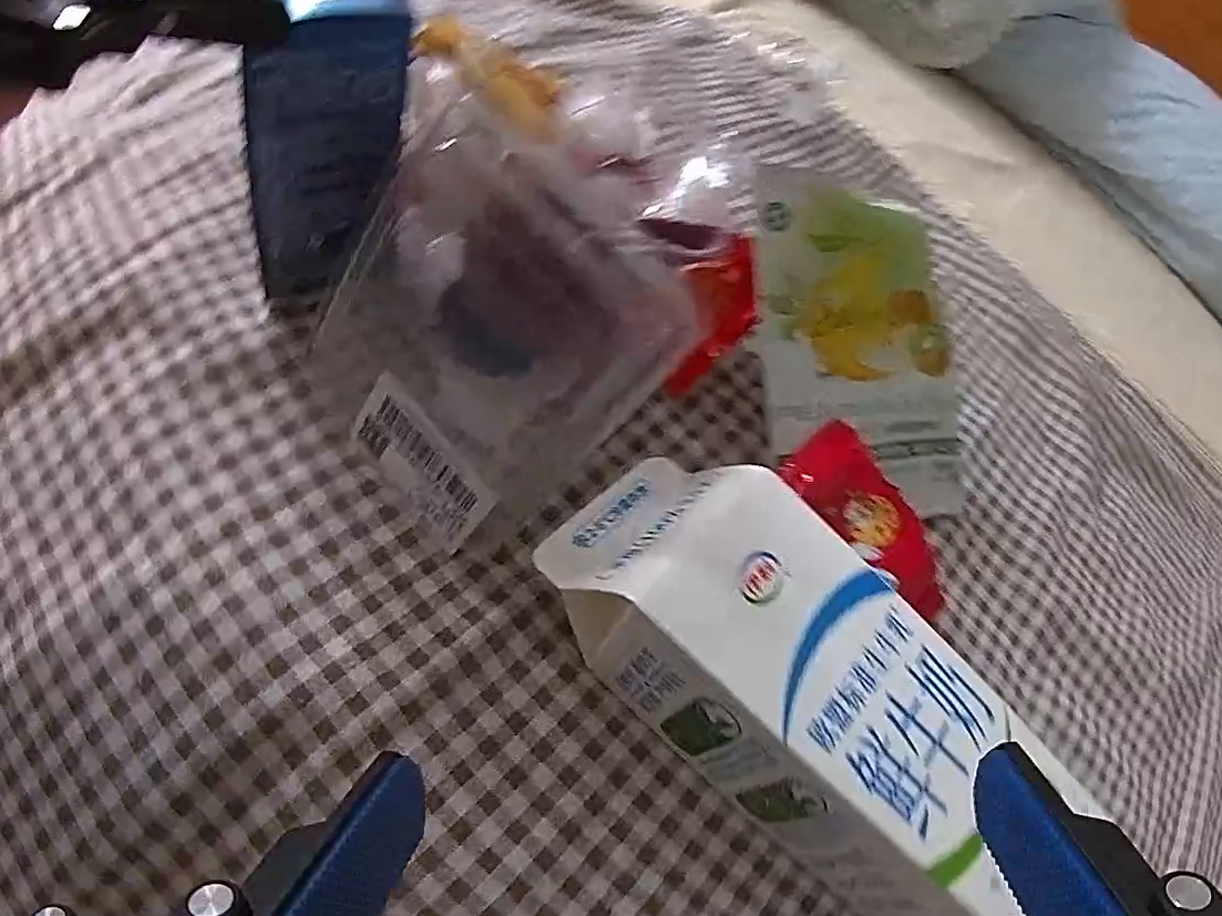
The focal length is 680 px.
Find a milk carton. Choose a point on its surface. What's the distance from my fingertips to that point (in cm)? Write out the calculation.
Where the fingertips would meet: at (708, 747), depth ≈ 12.9 cm
Milk carton: at (735, 621), depth ≈ 19.2 cm
Ahead = object depth - fingertip depth = 19.2 - 12.9 = 6.3 cm
Right of the fingertips ≈ 0.8 cm
Down from the fingertips ≈ -1.9 cm
Distance = sqrt(ahead^2 + right^2 + down^2) = sqrt(6.3^2 + 0.8^2 + (-1.9)^2) = 6.6 cm
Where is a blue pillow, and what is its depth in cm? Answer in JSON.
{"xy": [1178, 162], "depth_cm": 70.7}
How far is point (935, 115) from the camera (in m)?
0.669
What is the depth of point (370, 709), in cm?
19.0
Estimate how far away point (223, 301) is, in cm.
21.8
